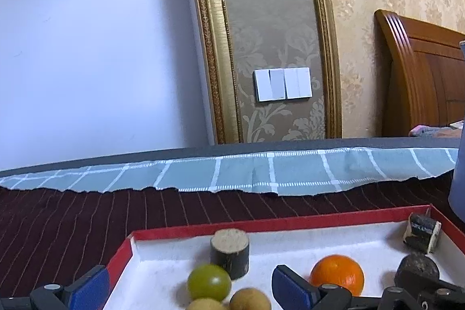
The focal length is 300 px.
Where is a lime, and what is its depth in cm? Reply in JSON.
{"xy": [208, 281], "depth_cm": 21.5}
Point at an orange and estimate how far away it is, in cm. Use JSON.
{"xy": [340, 270], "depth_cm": 19.5}
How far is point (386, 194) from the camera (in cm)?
33.2
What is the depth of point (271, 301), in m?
0.222
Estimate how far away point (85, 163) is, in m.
0.647
